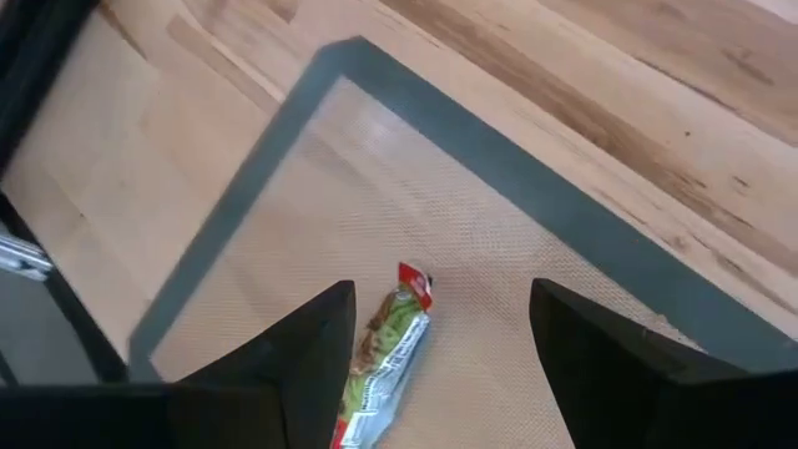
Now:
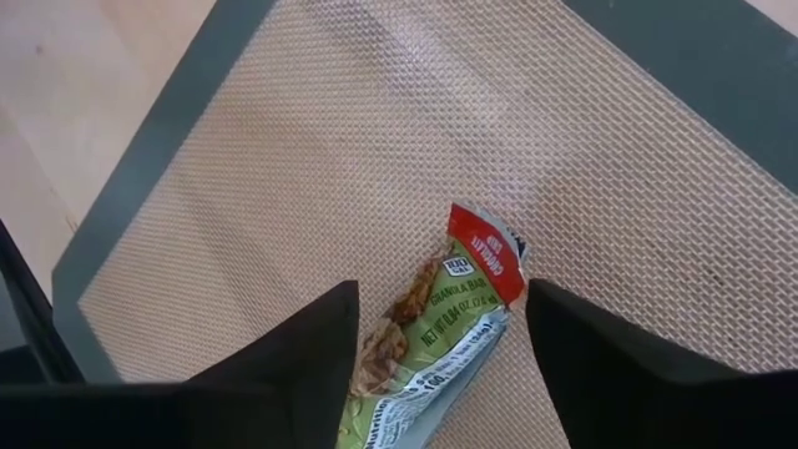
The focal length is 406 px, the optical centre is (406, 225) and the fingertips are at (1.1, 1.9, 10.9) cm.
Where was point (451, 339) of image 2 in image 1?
[401, 333]
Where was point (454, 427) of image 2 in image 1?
[413, 396]
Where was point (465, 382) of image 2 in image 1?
[414, 363]
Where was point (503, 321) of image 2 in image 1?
[425, 319]
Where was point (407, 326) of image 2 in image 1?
[377, 329]
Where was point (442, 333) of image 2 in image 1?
[395, 330]
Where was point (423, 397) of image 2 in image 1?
[392, 373]
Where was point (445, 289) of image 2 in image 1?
[396, 307]
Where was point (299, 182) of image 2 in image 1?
[309, 259]
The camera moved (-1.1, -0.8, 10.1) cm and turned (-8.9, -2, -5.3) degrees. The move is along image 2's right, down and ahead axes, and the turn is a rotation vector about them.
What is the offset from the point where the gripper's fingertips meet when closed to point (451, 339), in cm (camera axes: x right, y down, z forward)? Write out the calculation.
Same point in image 1: (401, 333)
Lens distortion: small
With the camera's turn undone = (401, 333) rotated by (8.9, 2, 5.3) degrees = (408, 267)
Parallax in y = 267 − 339 = -72 px
Pixels from centre = 267 − 225 = 42 px
Depth = (focal length × move down − pixels from centre × move ahead) / parallax = (406 × (-0.8) − 42 × 10.1) / (-72) = (-324.8 − 424.2) / (-72) = -749 / (-72) = 10.4 cm
Right of the camera = (x − centre x) × depth / focal length = (451 − 406) × 10.4 / 406 = 1.2 cm
Down from the camera = (y − centre y) × depth / focal length = (339 − 225) × 10.4 / 406 = 2.9 cm
From the fingertips = (right, down, depth) − fingertips = (1.2, 2.9, 10.4) − (1.1, 1.9, 10.9) = (0.1, 1.0, -0.5) cm
Between the fingers? yes
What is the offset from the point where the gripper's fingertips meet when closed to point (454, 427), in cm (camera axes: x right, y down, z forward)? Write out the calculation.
Same point in image 1: (413, 396)
Lens distortion: small
With the camera's turn undone = (413, 396) rotated by (8.9, 2, 5.3) degrees = (414, 326)
Parallax in y = 326 − 427 = -101 px
Pixels from centre = 326 − 225 = 101 px
Depth = (focal length × move down − pixels from centre × move ahead) / parallax = (406 × (-0.8) − 101 × 10.1) / (-101) = (-324.8 − 1020.1) / (-101) = -1344.9 / (-101) = 13.3 cm
Right of the camera = (x − centre x) × depth / focal length = (454 − 406) × 13.3 / 406 = 1.6 cm
Down from the camera = (y − centre y) × depth / focal length = (427 − 225) × 13.3 / 406 = 6.6 cm
From the fingertips = (right, down, depth) − fingertips = (1.6, 6.6, 13.3) − (1.1, 1.9, 10.9) = (0.5, 4.7, 2.4) cm
Between the fingers? no
